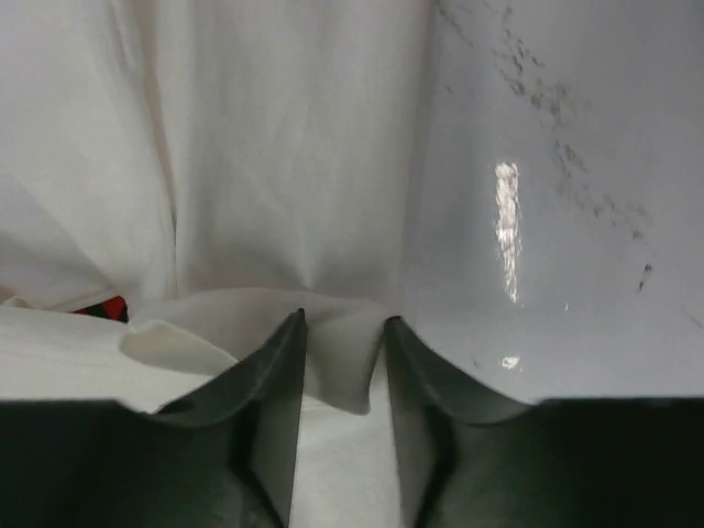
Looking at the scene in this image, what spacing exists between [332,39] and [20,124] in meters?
0.119

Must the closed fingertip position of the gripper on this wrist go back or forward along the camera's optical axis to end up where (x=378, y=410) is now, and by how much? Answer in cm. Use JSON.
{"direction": "forward", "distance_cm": 2.0}

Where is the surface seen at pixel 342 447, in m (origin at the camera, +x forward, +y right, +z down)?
(0.177, -0.003, 0.075)

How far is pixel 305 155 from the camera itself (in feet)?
0.449

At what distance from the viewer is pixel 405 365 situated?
0.328ft

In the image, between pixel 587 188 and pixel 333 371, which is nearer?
pixel 587 188

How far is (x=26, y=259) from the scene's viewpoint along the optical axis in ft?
0.559

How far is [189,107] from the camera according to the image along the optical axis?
0.136 metres

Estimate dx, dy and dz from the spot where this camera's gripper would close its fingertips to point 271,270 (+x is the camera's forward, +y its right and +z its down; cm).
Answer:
(0.2, -2.6, -1.9)

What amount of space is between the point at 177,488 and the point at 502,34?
0.128m

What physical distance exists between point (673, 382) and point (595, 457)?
153 millimetres

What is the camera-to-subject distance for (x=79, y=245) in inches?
6.30

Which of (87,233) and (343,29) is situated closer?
(343,29)

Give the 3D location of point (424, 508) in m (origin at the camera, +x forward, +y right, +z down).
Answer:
(0.070, 0.012, 0.040)

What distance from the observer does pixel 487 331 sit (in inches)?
6.07

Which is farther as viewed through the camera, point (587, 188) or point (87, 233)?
point (87, 233)

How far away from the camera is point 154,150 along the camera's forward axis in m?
0.142

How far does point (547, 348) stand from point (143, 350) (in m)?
0.143

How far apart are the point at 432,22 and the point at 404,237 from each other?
64 millimetres

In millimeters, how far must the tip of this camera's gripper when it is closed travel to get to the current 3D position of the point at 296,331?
28

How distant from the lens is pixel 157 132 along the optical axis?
0.462ft

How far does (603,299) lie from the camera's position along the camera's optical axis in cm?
14.1

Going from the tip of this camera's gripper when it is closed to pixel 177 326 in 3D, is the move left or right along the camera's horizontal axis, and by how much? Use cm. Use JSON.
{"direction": "left", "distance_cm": 5.6}

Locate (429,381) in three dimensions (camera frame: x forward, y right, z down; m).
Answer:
(0.087, 0.016, 0.024)

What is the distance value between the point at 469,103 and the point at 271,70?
0.198 feet
